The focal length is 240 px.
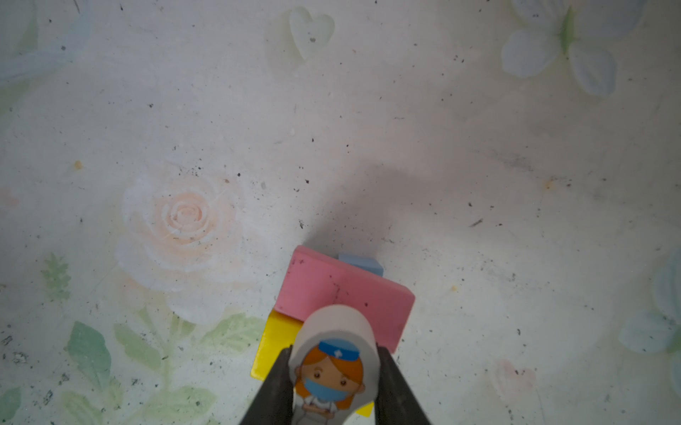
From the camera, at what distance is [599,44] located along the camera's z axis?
0.570ft

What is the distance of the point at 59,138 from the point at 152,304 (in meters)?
0.134

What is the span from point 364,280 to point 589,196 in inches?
7.85

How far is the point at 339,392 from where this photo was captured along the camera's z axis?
8.3cm

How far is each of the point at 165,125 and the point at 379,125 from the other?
0.159 metres

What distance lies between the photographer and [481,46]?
174mm

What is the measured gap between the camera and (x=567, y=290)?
0.186 m

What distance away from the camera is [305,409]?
84 mm

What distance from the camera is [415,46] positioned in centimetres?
17.4

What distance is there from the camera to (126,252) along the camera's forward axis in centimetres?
18.3

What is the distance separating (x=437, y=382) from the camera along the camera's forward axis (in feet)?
0.624

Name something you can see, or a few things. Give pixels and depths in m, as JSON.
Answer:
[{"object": "yellow brick", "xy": [276, 342], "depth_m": 0.110}, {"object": "pink brick", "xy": [342, 290], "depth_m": 0.108}]

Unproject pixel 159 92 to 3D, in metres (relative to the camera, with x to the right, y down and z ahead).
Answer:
(-0.128, -0.091, 0.175)

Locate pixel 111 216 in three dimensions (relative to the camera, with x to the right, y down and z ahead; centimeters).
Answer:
(-16.9, -0.6, 18.1)

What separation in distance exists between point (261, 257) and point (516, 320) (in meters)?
0.205
